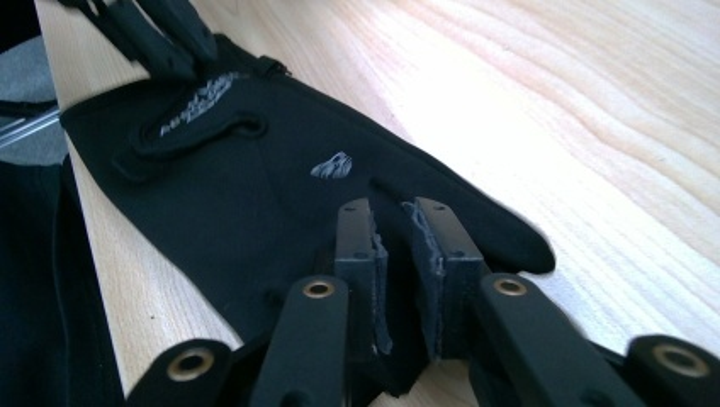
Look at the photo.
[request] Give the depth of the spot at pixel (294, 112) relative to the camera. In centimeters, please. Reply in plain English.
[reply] The distance between the lens and the spot at pixel (294, 112) is 17.7 cm.
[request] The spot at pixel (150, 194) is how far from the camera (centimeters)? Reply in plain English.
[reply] The estimated depth of the spot at pixel (150, 194) from the camera is 17.0 cm.
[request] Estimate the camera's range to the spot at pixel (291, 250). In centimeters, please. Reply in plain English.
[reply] The distance from the camera to the spot at pixel (291, 250) is 14.4 cm.
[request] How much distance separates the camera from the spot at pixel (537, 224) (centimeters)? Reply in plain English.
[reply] The spot at pixel (537, 224) has a depth from the camera of 15.0 cm.
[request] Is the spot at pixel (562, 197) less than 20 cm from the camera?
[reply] yes
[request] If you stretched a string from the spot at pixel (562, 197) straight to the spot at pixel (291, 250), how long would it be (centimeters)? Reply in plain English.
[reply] The distance of the spot at pixel (562, 197) from the spot at pixel (291, 250) is about 11.4 cm.
